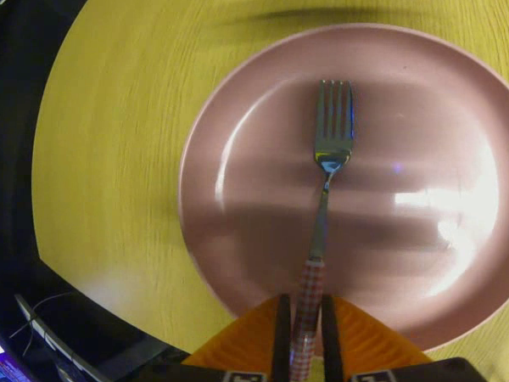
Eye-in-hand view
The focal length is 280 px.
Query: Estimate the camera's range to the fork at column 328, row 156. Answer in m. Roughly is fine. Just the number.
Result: 0.14
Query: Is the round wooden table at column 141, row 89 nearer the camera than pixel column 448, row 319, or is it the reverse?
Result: pixel column 448, row 319
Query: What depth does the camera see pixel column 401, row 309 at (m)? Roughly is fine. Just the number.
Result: 0.14
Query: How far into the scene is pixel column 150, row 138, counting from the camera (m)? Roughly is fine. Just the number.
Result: 0.22
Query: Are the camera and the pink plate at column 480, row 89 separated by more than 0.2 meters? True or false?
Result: False
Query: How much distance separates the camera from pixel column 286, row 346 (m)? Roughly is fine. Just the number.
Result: 0.09
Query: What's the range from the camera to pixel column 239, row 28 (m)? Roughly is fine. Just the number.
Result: 0.18
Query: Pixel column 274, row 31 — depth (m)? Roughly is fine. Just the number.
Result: 0.17
